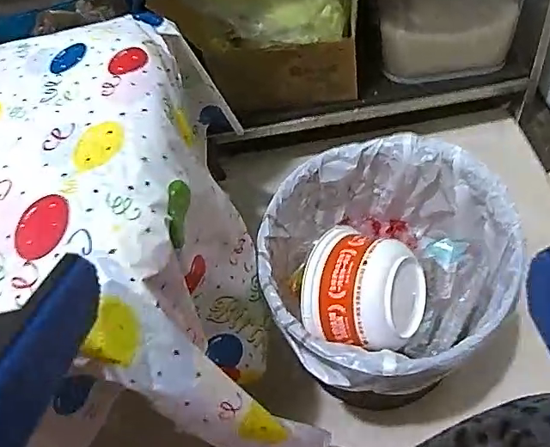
Distance from camera: which is greater, pixel (58, 95) or pixel (510, 60)? Reply in plain English.
Of the two, pixel (58, 95) and pixel (510, 60), the farther is pixel (510, 60).

Distance from camera: which is greater, pixel (353, 124) or pixel (480, 45)? Reply in plain English.
Of the two, pixel (353, 124) and pixel (480, 45), the farther is pixel (353, 124).

Distance from camera: which is greater, pixel (404, 360) or pixel (252, 413)? Reply in plain English.
Of the two, pixel (404, 360) and pixel (252, 413), the farther is pixel (404, 360).

distance pixel (252, 413) and pixel (510, 60)
Reply in plain English.
Pixel (252, 413) and pixel (510, 60) sit about 76.7 cm from each other.

